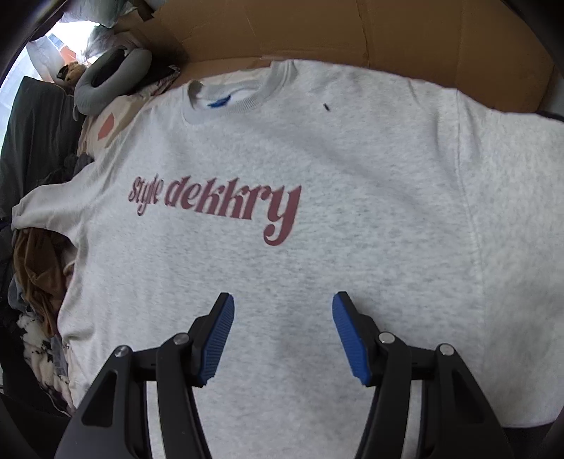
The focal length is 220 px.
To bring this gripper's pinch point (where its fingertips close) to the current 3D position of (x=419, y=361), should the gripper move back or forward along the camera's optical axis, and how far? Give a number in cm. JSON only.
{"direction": "back", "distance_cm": 6.9}

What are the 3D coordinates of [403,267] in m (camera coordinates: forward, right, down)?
(0.117, 0.074, 0.017)

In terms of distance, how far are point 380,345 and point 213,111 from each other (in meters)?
0.291

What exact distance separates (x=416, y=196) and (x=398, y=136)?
5.8cm

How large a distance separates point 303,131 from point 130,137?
354 mm

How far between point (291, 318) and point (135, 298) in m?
0.188

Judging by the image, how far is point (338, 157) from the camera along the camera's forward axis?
0.518ft

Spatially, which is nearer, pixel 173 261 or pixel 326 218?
pixel 326 218

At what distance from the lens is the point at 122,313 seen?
0.670ft

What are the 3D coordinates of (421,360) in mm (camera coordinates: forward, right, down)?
(60, 52, 46)

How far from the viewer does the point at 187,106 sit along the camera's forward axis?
0.263 metres

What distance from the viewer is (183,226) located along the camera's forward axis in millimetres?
193

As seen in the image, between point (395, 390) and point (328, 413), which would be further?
point (328, 413)

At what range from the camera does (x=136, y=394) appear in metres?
0.044

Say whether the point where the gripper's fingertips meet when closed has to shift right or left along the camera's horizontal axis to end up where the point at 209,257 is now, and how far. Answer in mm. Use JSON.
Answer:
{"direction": "left", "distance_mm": 62}

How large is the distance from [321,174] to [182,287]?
0.152 m

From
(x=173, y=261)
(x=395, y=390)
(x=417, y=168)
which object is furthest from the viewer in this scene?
(x=173, y=261)

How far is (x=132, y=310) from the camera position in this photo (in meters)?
0.198

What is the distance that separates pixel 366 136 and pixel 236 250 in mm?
142

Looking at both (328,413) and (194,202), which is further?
(194,202)

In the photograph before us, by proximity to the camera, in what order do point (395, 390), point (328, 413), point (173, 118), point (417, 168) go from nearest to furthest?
1. point (395, 390)
2. point (328, 413)
3. point (417, 168)
4. point (173, 118)

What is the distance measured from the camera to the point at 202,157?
8.37 inches

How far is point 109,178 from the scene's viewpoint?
300 mm

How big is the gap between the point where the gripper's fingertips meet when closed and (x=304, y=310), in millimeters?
17

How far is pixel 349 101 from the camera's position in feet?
0.568

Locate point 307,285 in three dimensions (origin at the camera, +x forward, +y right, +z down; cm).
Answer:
(13.9, 1.6, 3.0)

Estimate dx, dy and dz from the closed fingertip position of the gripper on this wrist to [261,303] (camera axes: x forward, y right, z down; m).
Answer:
(0.018, -0.016, 0.008)
